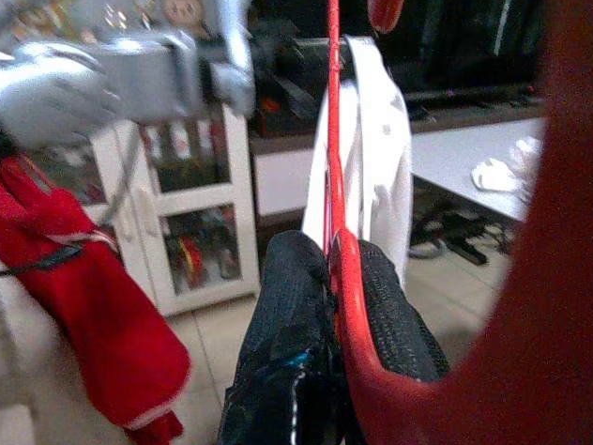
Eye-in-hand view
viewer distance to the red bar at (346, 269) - 71 mm
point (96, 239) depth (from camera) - 448 mm
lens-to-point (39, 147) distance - 240 mm
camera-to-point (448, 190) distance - 532 mm
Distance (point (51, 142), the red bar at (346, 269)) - 243 mm
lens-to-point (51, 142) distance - 238 mm
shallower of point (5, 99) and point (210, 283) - Point (5, 99)
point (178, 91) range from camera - 250 mm
